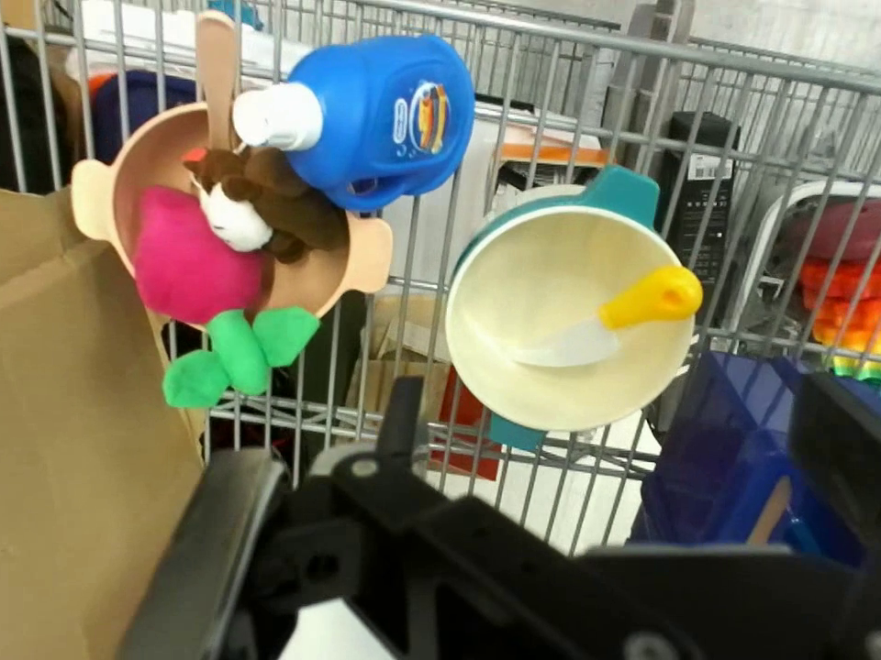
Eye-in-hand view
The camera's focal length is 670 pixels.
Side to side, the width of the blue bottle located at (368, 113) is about 72 mm.
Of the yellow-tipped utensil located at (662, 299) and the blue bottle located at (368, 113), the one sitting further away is the yellow-tipped utensil.
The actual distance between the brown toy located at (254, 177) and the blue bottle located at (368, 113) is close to 67 mm.
